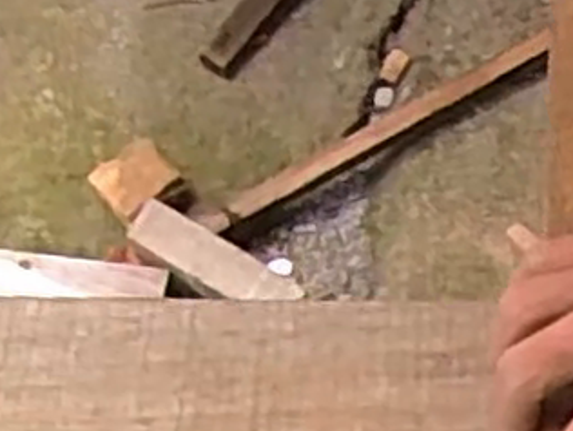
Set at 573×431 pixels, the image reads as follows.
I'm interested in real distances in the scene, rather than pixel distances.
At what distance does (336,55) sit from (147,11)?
190mm

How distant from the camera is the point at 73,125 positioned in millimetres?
1211

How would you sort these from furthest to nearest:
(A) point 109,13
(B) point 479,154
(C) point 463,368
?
(A) point 109,13 → (B) point 479,154 → (C) point 463,368

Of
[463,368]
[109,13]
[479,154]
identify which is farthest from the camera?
[109,13]

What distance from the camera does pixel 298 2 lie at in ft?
4.127

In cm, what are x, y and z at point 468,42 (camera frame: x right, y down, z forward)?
(17.2, -16.4, 121.8)

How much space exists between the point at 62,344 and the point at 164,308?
0.042 metres

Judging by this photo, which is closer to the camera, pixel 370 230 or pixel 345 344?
pixel 345 344

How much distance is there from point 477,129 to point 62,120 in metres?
0.380

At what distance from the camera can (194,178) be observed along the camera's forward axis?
3.798ft

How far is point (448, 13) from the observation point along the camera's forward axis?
4.046 ft

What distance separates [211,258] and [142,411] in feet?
1.880

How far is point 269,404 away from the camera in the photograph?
50.2 cm

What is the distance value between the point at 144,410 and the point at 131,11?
31.89 inches

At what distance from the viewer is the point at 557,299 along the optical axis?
17.53 inches

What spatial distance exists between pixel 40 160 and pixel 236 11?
0.224 m

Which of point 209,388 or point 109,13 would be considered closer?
point 209,388

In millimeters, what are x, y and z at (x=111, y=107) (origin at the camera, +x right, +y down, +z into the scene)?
(-162, -101, 1227)

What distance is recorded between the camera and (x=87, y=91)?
4.039 feet

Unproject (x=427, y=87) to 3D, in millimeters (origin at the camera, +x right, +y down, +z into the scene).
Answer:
(130, -119, 1203)

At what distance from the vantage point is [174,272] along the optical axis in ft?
3.589

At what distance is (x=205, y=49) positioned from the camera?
48.36 inches

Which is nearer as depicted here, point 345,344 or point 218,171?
point 345,344
